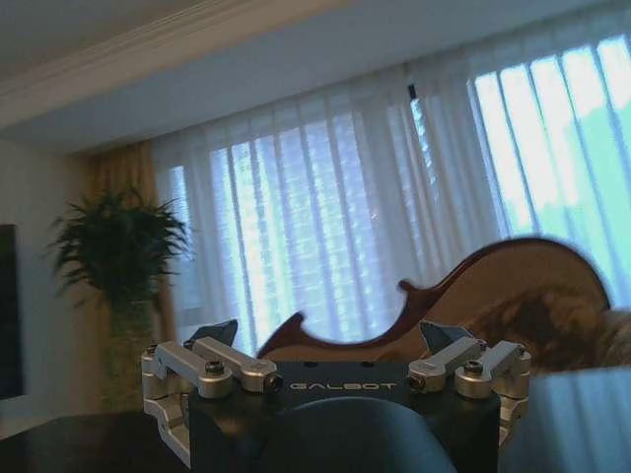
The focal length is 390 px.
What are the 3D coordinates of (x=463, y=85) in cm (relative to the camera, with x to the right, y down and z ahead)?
(98.1, -99.4, 246.2)

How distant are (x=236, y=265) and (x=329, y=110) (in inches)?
49.95

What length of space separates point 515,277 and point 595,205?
99.7 cm

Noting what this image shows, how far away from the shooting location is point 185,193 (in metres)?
2.934

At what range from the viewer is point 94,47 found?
6.776ft

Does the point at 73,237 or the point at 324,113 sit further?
the point at 324,113

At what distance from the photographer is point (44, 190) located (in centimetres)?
261.0

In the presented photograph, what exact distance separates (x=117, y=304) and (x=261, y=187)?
3.956 ft

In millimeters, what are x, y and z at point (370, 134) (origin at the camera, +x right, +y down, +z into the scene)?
(395, -705, 2581)

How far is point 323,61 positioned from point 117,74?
1127 millimetres

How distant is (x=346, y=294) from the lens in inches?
98.75

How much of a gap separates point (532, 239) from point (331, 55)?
1.413 meters

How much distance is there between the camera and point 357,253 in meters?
2.518

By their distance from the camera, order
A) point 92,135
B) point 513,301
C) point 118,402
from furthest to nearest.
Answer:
point 92,135, point 118,402, point 513,301

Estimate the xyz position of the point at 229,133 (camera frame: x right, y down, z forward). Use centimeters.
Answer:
(-61.1, -79.3, 287.2)

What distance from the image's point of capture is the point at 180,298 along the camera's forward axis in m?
2.838

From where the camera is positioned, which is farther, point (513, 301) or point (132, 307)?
point (132, 307)

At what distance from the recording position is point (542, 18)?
2.106 meters

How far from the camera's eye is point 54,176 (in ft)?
8.868

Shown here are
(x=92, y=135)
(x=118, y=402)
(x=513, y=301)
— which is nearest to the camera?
(x=513, y=301)

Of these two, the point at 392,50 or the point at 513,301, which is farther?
the point at 392,50

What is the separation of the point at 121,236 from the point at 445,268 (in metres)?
1.865

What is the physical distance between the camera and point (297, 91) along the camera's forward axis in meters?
2.467
